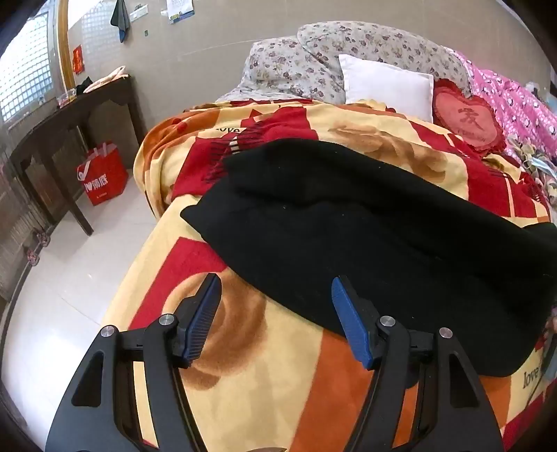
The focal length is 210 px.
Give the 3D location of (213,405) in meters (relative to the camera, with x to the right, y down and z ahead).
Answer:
(-0.050, 0.144, 0.123)

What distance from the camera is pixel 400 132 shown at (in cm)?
35.3

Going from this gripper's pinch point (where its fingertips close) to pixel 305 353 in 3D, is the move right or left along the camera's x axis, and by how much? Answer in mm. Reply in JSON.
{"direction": "right", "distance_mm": 25}

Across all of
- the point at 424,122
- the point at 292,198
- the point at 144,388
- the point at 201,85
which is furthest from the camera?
the point at 201,85

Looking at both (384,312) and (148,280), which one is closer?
(384,312)

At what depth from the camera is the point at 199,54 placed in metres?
0.904

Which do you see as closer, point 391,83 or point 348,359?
point 348,359

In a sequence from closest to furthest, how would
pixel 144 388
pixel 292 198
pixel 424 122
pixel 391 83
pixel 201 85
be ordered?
pixel 144 388, pixel 292 198, pixel 424 122, pixel 391 83, pixel 201 85

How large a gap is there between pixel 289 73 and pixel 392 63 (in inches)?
17.53

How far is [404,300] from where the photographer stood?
0.157m

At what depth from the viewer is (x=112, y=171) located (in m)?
1.145

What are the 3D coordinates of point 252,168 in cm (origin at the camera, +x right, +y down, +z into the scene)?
(-2.8, -7.1, 25.3)

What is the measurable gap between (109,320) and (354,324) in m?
0.245

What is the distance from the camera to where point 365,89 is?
1.963 ft

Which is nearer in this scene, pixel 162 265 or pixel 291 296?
pixel 291 296

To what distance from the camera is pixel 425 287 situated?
6.39 inches

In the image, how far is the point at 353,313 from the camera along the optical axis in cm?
8.1

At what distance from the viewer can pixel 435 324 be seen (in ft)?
0.446

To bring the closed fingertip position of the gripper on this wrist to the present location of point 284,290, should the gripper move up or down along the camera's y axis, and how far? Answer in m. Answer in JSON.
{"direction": "down", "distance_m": 0.021}

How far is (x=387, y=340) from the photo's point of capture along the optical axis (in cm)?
6.2

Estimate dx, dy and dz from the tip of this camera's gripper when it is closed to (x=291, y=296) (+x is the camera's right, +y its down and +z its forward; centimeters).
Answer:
(1.4, 2.6, 5.0)

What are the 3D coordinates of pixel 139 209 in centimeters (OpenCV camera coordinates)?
(-83.0, -10.9, 111.5)

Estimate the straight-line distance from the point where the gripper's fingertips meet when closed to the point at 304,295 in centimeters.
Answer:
5.8

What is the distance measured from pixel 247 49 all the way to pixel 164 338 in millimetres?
1295

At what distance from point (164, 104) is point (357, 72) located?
1240 mm

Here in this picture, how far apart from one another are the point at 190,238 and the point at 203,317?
7.01 inches

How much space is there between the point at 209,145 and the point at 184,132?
0.189 metres
